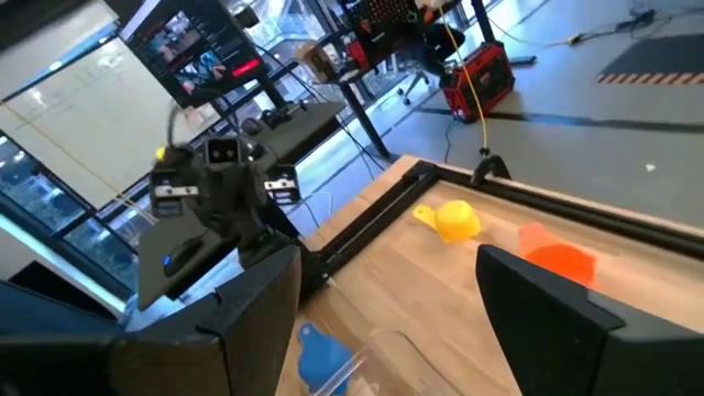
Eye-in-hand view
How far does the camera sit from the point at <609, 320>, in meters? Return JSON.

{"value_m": 0.063}

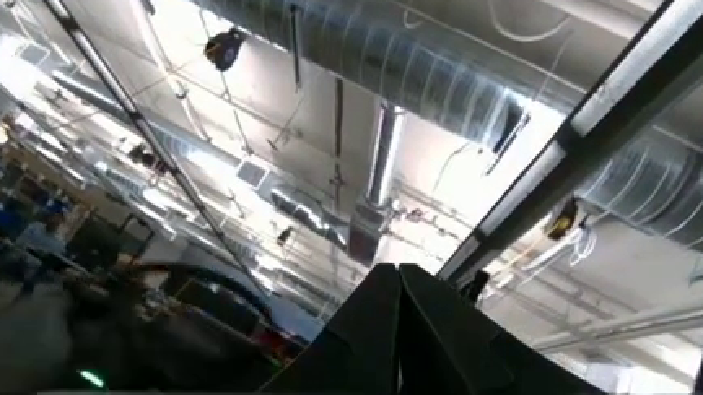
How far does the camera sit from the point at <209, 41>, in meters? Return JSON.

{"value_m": 3.659}

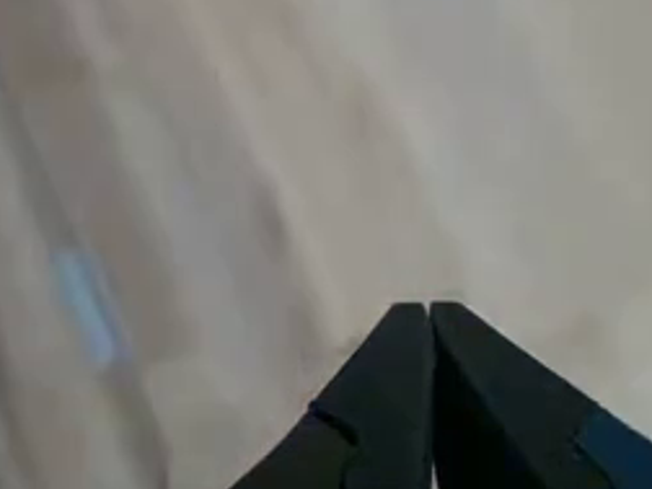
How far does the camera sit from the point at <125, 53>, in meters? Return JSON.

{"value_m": 0.284}

